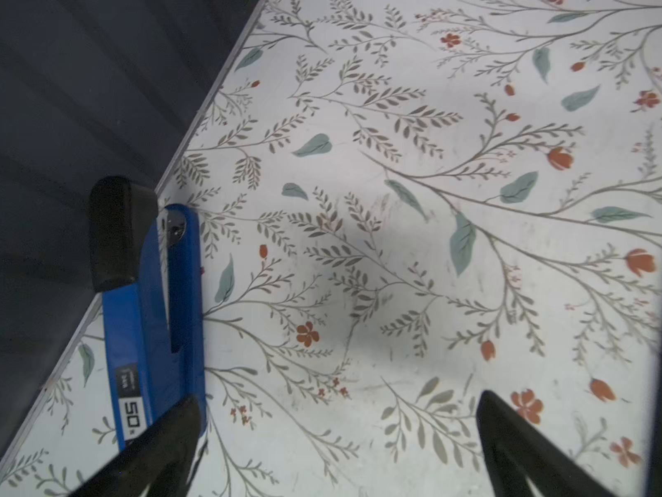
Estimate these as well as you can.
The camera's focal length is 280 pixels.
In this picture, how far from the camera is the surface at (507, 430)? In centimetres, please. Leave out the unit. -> 7.7
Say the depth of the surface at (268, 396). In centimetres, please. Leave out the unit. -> 17.1
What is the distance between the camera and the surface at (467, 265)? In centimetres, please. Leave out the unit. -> 17.5
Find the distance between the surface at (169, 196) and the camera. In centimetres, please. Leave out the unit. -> 23.0
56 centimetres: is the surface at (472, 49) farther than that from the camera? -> no
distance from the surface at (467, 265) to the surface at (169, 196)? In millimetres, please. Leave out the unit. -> 230
